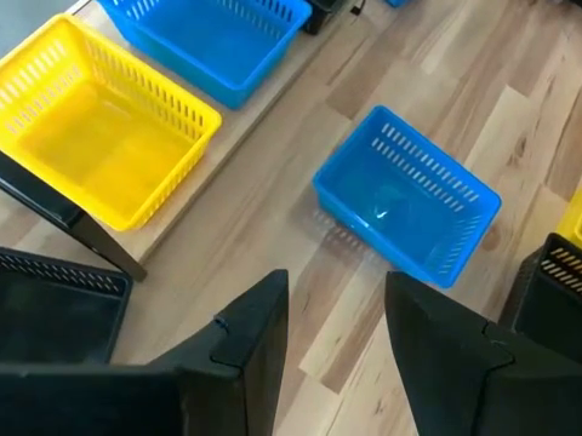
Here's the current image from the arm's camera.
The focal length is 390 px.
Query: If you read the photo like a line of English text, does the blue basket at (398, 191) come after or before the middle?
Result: after
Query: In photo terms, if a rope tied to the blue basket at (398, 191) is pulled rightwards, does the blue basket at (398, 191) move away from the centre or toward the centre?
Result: away from the centre
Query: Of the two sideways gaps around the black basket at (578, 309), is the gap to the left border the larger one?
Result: yes
